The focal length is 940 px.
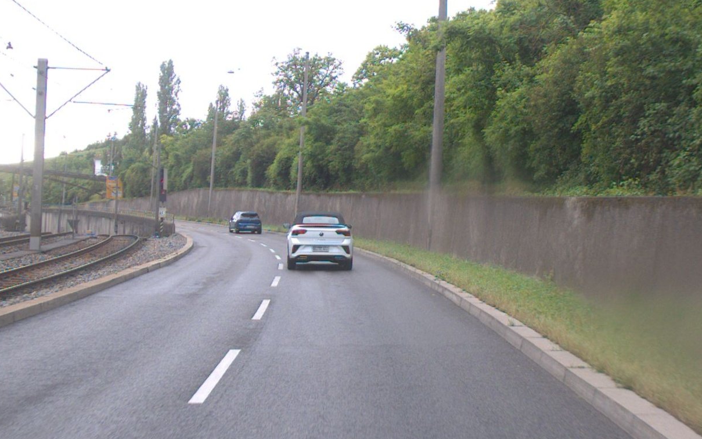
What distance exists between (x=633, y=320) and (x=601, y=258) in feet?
8.20

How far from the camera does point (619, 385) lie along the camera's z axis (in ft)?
24.7

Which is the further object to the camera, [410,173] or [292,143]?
[292,143]

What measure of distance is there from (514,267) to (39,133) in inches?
814

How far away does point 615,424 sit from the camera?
677 centimetres

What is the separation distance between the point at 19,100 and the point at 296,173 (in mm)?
35454

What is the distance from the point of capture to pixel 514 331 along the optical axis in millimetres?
11333

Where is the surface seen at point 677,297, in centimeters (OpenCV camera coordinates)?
(355, 80, 1007)

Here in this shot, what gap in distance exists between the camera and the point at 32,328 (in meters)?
12.2

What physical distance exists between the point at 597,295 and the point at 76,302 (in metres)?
8.33

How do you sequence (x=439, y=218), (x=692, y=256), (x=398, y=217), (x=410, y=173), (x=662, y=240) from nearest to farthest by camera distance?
(x=692, y=256) < (x=662, y=240) < (x=439, y=218) < (x=398, y=217) < (x=410, y=173)

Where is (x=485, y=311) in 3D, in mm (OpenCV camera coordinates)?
(1942, 1269, 13510)

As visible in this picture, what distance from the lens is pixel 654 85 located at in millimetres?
14779

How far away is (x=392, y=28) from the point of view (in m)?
36.3

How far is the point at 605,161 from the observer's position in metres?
17.4

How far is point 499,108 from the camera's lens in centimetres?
2441

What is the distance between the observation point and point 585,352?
360 inches

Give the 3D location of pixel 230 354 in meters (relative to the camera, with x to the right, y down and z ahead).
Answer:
(-1.28, 1.37, 10.10)

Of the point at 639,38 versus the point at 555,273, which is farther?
the point at 555,273

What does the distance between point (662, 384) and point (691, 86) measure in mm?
8088

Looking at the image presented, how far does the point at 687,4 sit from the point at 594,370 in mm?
7635

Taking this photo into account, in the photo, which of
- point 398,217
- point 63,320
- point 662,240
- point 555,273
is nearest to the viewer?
point 662,240

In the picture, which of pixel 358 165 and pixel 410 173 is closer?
pixel 410 173
